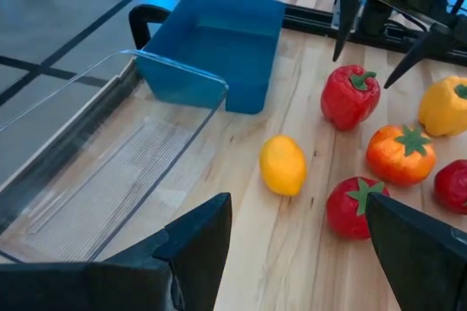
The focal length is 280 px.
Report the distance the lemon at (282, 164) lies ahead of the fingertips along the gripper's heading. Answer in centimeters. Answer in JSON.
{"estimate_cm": 19.9}
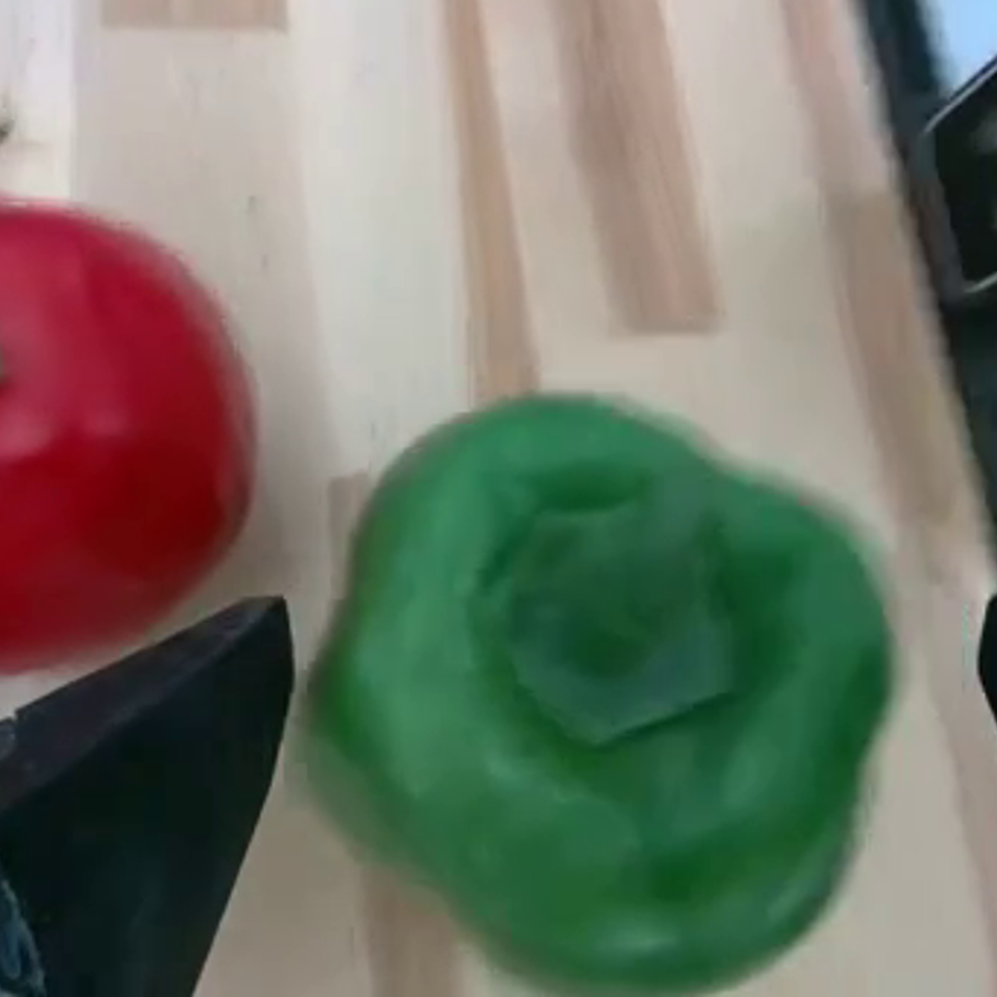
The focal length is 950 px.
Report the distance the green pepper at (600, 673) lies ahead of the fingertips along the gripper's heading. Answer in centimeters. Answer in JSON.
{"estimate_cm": 1.1}
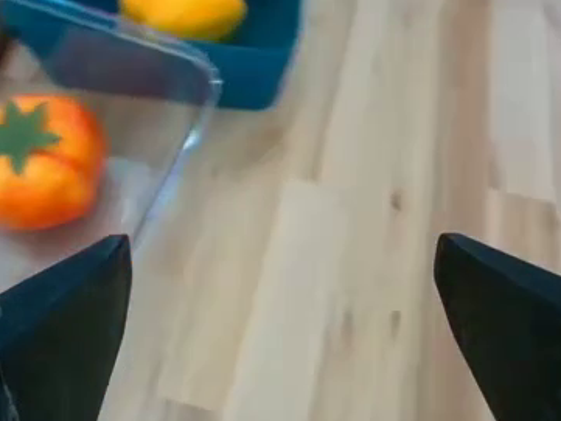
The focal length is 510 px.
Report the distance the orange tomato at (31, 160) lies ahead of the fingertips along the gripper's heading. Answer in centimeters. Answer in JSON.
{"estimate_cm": 14.7}
